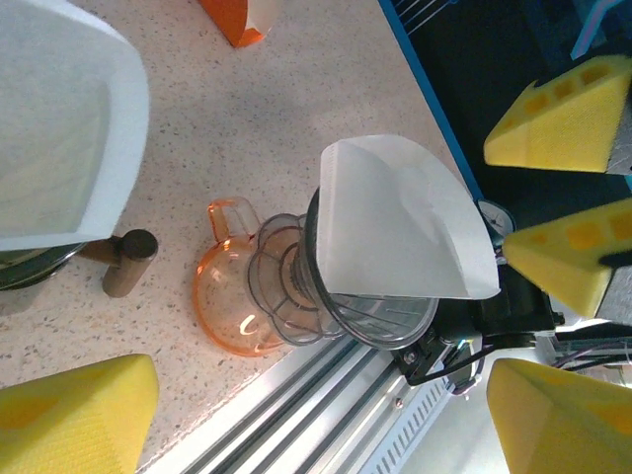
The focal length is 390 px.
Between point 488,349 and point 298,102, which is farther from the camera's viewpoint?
point 298,102

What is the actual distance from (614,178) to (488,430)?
1.382ft

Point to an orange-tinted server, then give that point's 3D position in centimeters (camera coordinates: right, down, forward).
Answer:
[222, 307], at (-7.6, 5.8, 31.3)

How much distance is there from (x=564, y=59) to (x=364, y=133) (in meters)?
0.34

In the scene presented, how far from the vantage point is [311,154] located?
1.462 feet

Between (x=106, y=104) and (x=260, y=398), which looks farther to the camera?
(x=260, y=398)

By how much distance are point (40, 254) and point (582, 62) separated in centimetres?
22.4

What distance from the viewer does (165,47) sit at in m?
0.36

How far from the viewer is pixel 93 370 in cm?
8.1

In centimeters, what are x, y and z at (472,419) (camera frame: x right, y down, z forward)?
(20.8, 24.2, 50.5)

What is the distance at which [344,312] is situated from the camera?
0.20m

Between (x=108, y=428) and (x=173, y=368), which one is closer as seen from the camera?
(x=108, y=428)

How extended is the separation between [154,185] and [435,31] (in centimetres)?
59.2

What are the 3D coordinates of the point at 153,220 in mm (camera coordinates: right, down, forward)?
(-131, -13, 308)

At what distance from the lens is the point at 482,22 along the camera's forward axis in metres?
0.62

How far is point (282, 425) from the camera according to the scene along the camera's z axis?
0.33 meters

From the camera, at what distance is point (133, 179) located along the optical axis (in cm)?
11.3

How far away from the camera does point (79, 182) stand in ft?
0.42
